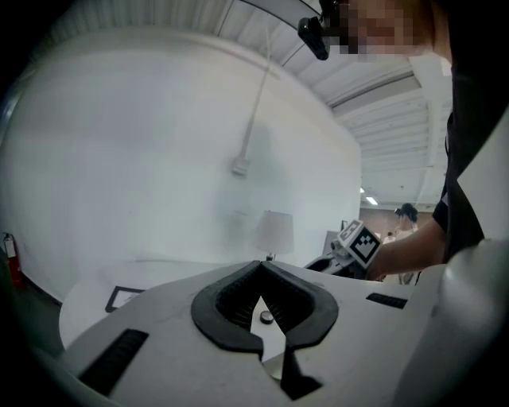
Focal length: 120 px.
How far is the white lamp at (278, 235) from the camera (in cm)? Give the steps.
True size ≈ 16.8 cm
Edge pixels: (255, 235), (293, 235)
Size in the image = 293 − 255 = 38 px
Depth = focal length × true size / size in the image = 120 × 16.8 / 38 = 53.1 cm
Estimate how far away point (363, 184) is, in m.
2.997
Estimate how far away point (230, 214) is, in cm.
67.3
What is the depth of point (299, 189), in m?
0.914
